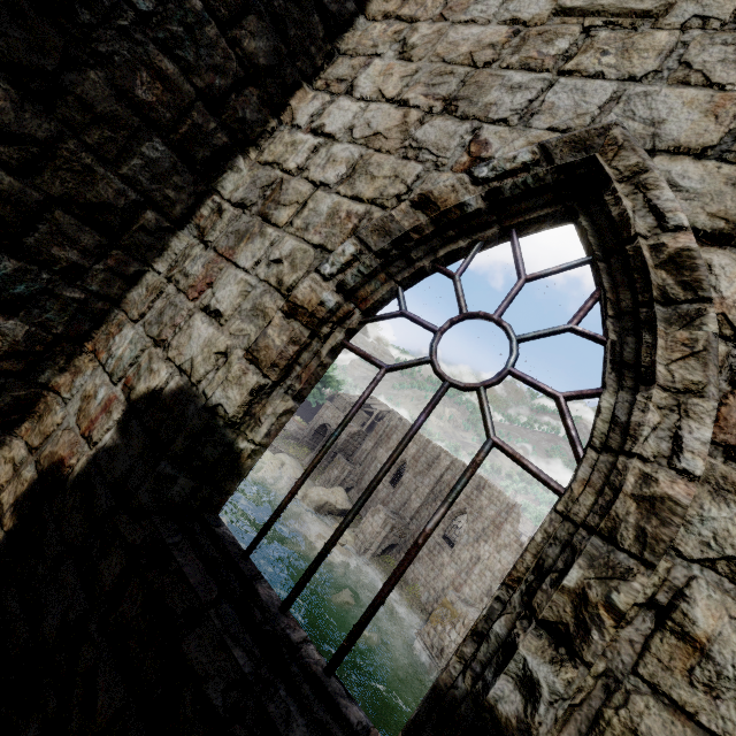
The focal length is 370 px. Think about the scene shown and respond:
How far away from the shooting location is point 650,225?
1696mm

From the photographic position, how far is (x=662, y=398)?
1.45 metres

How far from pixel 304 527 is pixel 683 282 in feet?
96.6

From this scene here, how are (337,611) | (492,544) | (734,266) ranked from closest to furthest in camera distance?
(734,266) < (337,611) < (492,544)

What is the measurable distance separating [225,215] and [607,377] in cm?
291

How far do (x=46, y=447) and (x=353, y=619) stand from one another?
76.3 feet

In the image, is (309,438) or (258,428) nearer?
(258,428)

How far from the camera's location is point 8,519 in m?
2.63

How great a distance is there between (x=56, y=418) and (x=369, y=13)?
4.31m

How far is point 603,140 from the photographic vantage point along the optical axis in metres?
1.93

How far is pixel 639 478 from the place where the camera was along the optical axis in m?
1.39

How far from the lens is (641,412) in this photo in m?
1.48

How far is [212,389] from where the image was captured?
7.75 feet

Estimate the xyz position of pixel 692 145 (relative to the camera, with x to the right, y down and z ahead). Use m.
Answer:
(1.58, -1.08, 1.78)

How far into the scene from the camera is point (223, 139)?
9.73 feet

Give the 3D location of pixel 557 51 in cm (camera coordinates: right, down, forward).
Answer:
(119, -200, 232)

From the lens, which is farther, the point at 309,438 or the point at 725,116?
the point at 309,438

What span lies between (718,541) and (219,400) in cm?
235

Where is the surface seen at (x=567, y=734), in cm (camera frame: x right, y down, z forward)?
(66, 122, 122)

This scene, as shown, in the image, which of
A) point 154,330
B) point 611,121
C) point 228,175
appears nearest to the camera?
point 611,121

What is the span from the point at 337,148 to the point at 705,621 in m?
3.23

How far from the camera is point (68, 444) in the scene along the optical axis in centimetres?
269

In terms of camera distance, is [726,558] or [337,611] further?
[337,611]
